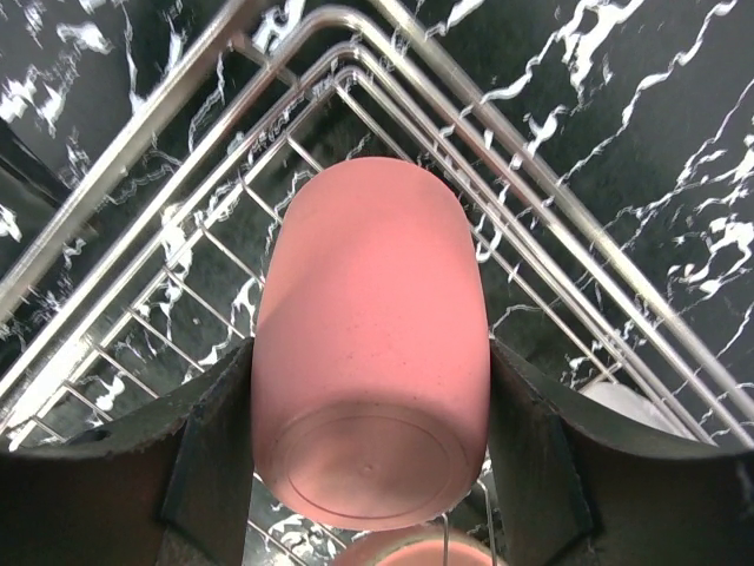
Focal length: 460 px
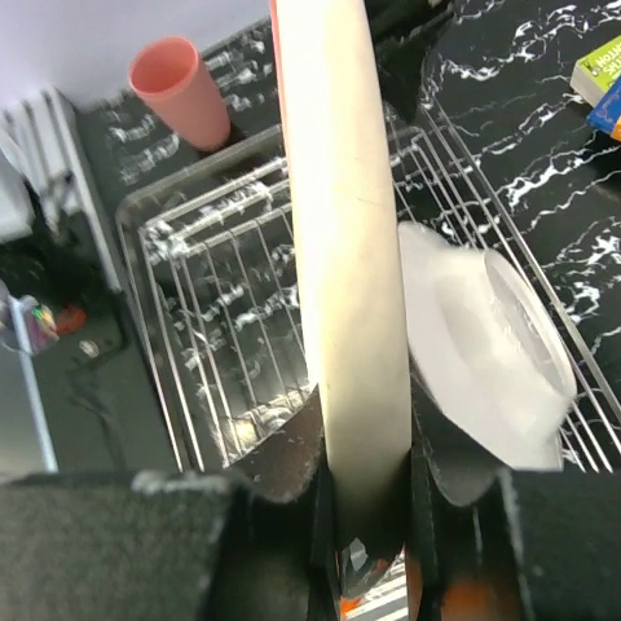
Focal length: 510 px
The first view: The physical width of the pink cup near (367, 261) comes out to 6.1 centimeters.
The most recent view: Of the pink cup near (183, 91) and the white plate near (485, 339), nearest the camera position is the white plate.
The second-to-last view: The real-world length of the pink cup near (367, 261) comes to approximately 10.1 centimeters.
